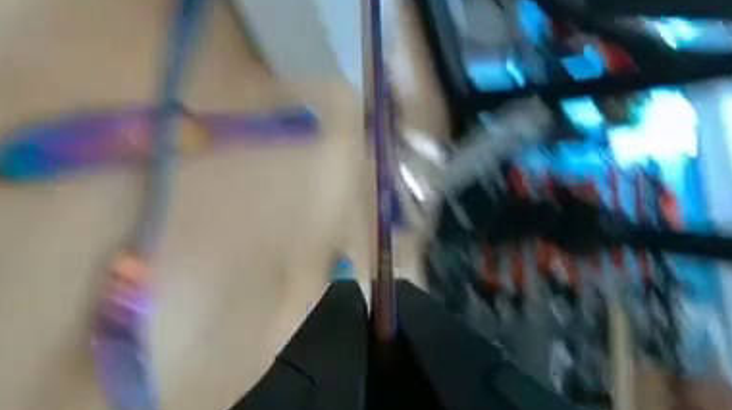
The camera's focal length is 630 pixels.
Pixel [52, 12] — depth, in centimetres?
19.6
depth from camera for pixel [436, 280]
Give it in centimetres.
66.0
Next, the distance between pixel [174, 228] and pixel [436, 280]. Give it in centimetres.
44.1
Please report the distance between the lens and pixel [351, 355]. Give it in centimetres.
7.5
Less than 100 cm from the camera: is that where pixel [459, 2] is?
yes
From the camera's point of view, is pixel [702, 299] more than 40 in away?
yes
